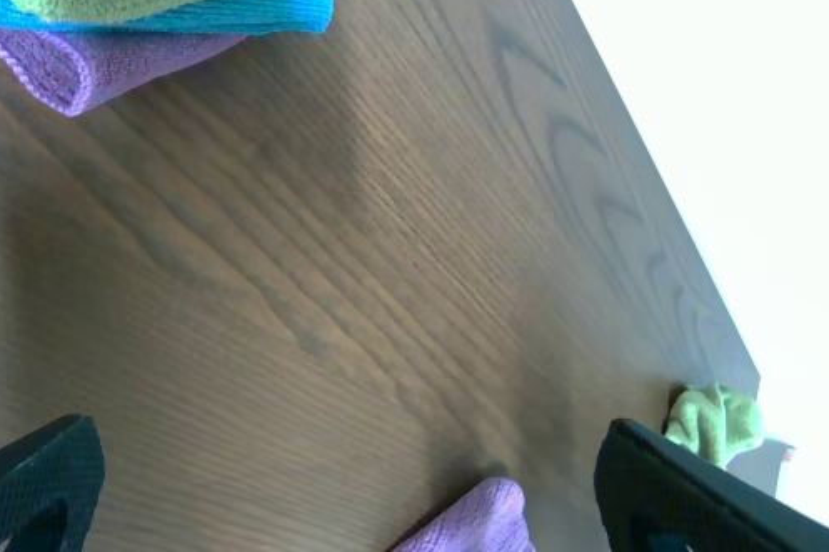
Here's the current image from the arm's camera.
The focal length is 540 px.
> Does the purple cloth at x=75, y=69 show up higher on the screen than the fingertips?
Yes
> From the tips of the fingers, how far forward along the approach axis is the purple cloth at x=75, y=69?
4.4 inches
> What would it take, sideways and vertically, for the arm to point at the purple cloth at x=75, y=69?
Left 3.4 inches; up 1.9 inches
